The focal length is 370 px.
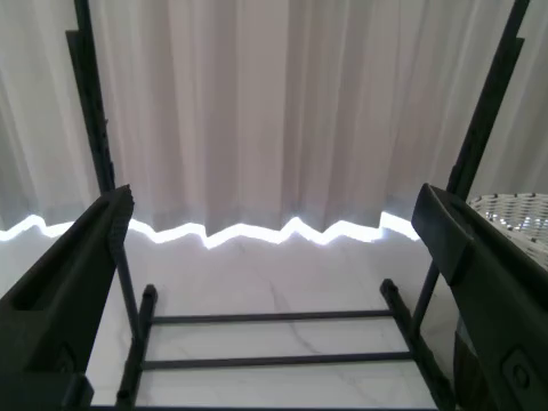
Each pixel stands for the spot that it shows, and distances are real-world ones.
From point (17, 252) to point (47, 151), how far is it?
355 millimetres

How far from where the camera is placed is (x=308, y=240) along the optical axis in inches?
53.89

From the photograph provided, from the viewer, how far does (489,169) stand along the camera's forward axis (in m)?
1.34

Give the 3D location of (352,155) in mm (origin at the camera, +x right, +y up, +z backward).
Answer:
(260, 166, -1282)

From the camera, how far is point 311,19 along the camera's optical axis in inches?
42.65

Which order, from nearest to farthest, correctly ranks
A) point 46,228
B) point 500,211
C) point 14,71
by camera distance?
1. point 500,211
2. point 14,71
3. point 46,228

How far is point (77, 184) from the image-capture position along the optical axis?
4.165 ft

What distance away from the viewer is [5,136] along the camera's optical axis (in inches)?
45.65

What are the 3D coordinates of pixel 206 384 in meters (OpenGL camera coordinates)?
(-0.160, -0.419, -0.851)

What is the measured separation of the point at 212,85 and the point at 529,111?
3.325ft

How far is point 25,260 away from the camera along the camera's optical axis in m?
1.14

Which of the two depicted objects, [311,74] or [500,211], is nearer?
[500,211]

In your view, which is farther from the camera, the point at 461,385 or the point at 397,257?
the point at 397,257

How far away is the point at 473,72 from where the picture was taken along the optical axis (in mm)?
1168

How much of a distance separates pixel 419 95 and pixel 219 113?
0.62 metres

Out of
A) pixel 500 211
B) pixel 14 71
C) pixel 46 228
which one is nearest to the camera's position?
pixel 500 211

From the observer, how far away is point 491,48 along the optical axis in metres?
1.13

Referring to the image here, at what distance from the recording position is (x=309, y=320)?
1.05 meters

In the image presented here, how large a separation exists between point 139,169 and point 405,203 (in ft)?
3.14

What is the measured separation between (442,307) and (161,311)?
819mm

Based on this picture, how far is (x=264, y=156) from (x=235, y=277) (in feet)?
1.33

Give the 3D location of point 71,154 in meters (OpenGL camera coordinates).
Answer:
(-0.692, 0.173, -1.211)

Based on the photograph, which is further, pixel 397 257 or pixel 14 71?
pixel 397 257
